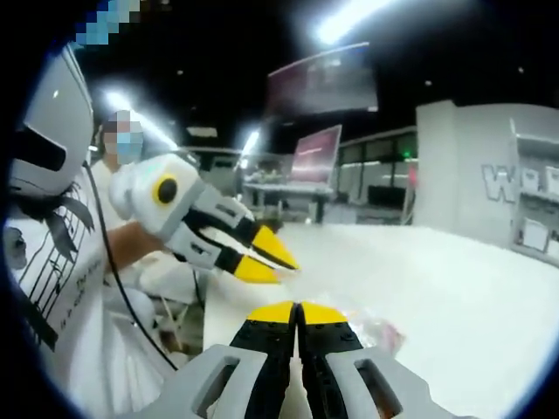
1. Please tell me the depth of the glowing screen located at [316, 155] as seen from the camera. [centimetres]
73.5
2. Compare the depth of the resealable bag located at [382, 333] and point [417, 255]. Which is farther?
point [417, 255]
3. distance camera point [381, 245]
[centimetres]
46.5
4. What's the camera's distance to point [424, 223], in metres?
2.219
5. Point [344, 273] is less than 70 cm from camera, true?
Yes
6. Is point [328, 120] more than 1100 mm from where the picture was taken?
No
